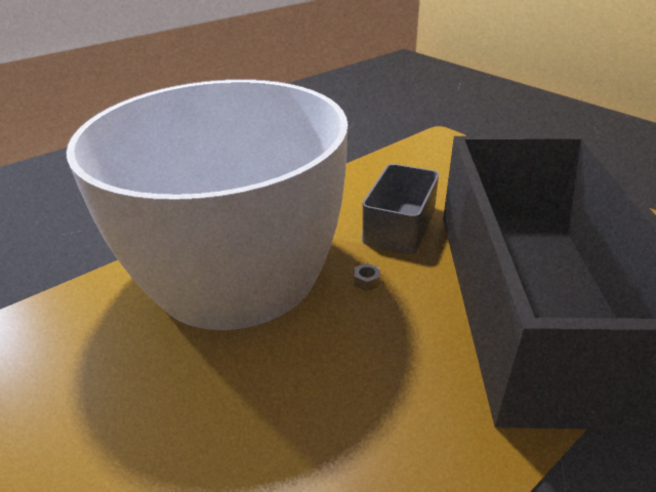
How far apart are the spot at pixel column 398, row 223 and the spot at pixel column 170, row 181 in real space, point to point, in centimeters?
19.2

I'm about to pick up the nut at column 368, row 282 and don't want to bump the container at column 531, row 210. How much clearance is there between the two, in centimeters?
6.1

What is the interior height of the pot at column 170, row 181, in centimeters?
12.0

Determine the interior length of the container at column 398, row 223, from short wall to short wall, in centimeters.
7.5

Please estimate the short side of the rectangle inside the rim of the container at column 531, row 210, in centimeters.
9.2

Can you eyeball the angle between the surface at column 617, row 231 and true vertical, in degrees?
0

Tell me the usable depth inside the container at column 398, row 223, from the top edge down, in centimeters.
3.7

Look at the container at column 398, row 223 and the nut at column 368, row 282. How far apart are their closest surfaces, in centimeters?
3.5

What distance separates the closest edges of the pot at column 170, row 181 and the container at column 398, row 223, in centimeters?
2.9

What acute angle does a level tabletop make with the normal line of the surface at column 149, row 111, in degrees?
1

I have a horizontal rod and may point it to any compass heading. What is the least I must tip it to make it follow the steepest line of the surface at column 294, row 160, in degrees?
80

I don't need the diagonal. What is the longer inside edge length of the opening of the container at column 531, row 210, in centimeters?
19.9

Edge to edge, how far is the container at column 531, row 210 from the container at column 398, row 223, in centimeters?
1.0

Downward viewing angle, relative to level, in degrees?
37

